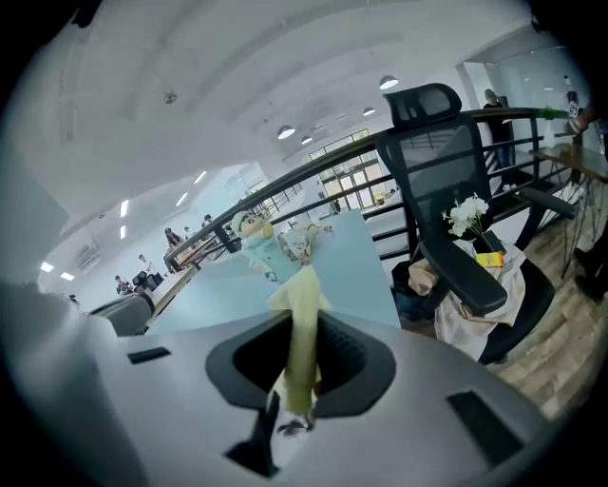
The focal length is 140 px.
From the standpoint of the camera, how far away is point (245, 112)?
3.28 meters

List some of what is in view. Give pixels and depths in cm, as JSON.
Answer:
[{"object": "toy", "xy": [258, 242], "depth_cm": 30.3}, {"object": "cloth", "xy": [302, 347], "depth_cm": 8.5}]

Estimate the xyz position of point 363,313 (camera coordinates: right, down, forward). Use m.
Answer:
(0.105, 0.133, 0.220)

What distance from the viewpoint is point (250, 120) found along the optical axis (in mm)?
3677

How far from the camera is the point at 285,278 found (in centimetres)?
33.2

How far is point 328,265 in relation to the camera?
37.8 centimetres

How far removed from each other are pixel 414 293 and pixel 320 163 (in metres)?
0.88

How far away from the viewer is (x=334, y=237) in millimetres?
492

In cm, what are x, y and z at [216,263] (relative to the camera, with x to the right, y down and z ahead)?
(-60.8, 18.7, 89.2)

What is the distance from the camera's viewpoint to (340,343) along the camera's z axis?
0.221 feet

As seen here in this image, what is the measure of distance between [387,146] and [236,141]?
15.551 ft

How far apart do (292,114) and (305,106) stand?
1.931ft

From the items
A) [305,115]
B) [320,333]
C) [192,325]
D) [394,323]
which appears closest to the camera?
[320,333]

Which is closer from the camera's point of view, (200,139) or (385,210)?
(385,210)

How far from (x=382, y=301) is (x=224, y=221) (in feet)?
3.81

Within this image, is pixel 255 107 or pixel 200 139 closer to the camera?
pixel 200 139

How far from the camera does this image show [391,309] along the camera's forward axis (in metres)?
0.20

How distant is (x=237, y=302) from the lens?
0.41m
